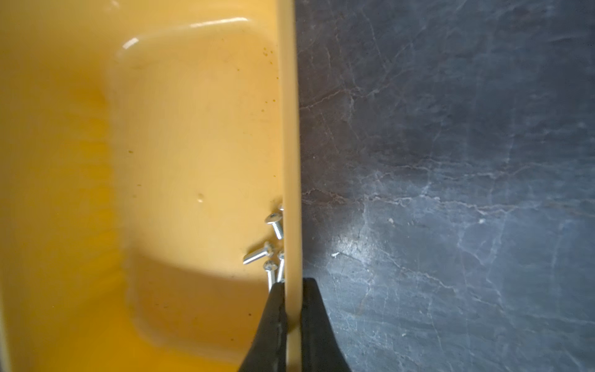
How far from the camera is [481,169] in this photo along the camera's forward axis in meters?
0.111

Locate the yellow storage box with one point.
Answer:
(289, 128)

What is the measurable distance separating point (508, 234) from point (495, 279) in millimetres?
28

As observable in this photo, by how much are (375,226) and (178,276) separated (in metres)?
0.176

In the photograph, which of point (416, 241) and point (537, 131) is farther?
point (416, 241)

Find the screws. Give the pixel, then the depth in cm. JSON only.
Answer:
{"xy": [268, 254], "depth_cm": 16.0}

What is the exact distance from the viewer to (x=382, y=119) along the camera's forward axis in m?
0.122

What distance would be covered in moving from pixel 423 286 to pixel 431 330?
1.36 inches

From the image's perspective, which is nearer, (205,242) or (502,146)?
(502,146)

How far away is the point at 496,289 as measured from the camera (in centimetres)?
12.4

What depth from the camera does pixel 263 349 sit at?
6.1 cm

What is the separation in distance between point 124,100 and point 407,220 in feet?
0.741

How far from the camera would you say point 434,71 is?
10.7 centimetres

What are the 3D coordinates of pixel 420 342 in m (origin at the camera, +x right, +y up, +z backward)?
(0.093, -0.110, -0.152)

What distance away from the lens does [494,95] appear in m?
0.101

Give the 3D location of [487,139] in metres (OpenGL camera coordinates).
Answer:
(0.100, 0.020, -0.107)

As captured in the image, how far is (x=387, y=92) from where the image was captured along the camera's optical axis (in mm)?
118

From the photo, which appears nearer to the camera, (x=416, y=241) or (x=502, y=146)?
(x=502, y=146)

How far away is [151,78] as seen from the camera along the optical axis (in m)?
0.156

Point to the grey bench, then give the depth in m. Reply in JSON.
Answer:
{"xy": [451, 161], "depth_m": 0.115}
